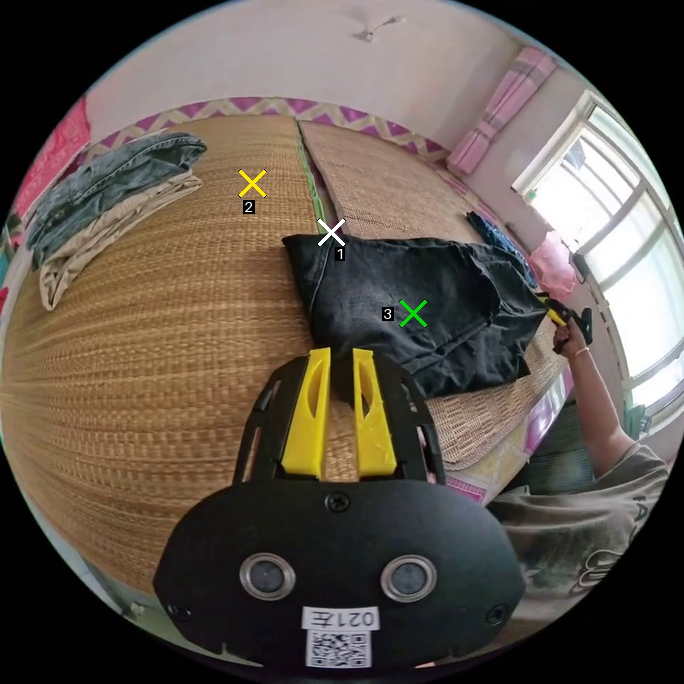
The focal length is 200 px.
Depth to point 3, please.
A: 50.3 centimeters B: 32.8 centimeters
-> B
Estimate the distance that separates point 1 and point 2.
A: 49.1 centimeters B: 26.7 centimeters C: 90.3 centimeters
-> B
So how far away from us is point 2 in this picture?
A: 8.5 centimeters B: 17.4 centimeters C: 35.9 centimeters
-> C
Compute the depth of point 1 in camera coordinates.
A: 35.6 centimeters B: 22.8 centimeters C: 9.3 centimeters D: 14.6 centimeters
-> A
